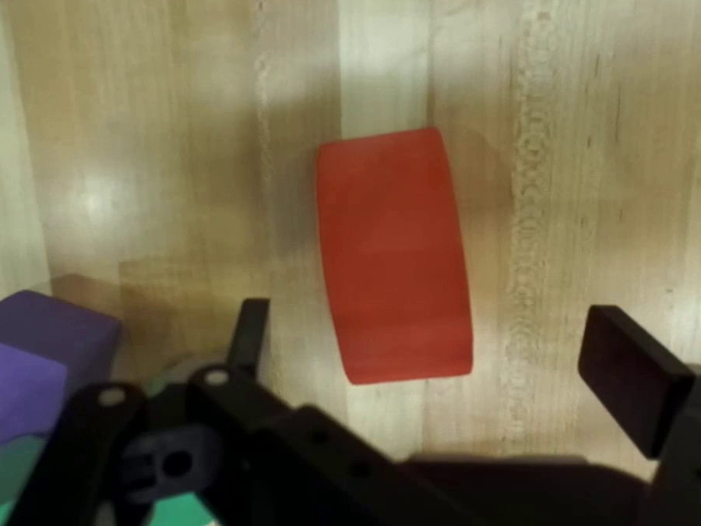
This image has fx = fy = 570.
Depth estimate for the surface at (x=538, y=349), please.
19 centimeters
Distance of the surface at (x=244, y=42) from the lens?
18 centimeters
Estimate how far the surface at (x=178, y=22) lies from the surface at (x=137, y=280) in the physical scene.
9 centimeters
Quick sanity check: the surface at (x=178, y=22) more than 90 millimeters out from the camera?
Yes
